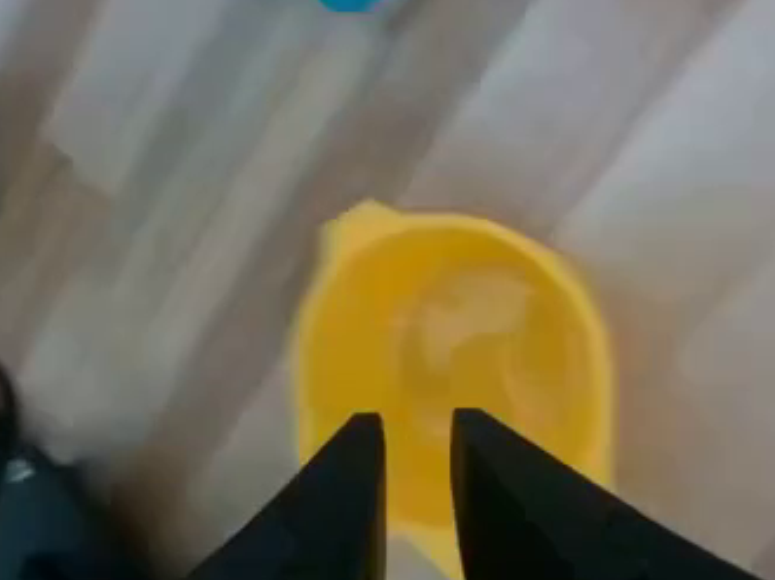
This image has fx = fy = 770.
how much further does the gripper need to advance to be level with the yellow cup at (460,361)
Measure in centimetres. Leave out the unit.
10.7
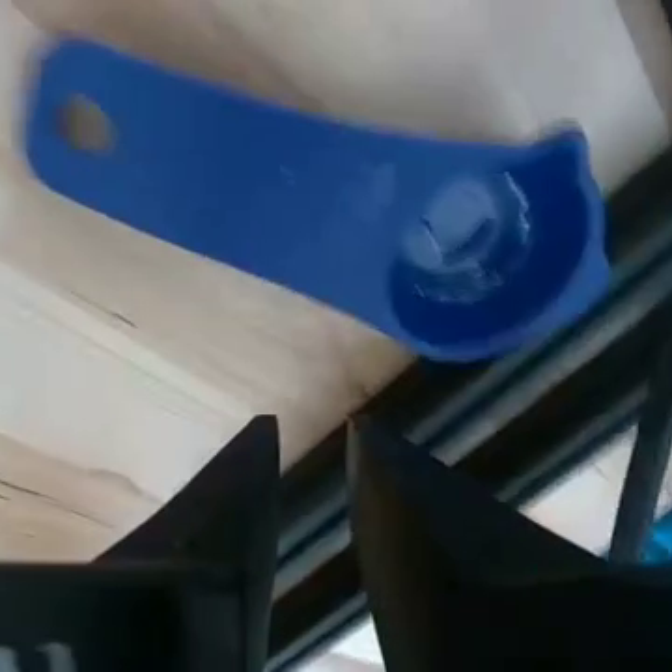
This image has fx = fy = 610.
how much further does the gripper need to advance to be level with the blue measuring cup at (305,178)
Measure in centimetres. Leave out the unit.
2.7
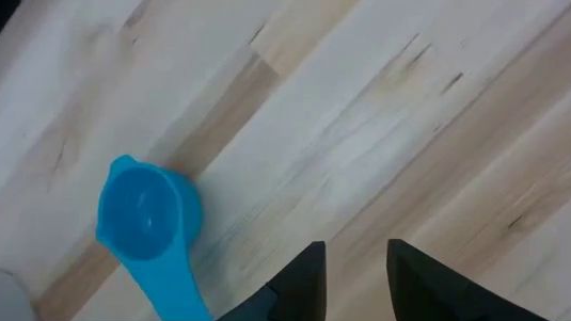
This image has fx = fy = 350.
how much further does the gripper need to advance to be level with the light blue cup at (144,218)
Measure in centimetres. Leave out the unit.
13.6
